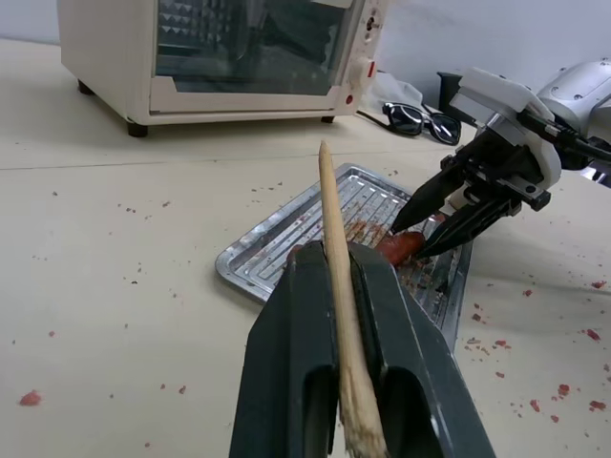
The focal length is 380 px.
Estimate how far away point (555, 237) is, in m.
0.434
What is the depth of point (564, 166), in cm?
28.6
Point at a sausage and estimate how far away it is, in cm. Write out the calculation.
Position in the image: (397, 247)
Endpoints: (393, 235), (412, 254)
Apparent span = √((412 − 393)² + (254 − 235)²) = 27 px
Physical span ≈ 2.0 cm
Depth = focal length × physical span ÷ apparent span = 380 × 2.0 ÷ 27 = 28.1 cm
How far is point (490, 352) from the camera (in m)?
0.246
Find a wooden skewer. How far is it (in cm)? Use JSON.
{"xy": [364, 433], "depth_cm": 5.8}
